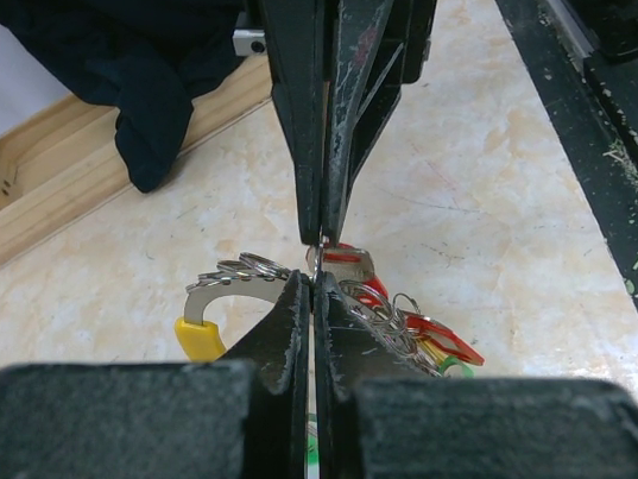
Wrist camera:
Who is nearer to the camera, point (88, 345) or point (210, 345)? Point (210, 345).
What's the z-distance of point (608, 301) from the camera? Around 0.258 m.
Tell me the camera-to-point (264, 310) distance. Around 0.345 m.
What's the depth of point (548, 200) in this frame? Around 0.311 m.
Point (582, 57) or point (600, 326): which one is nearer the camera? Point (600, 326).
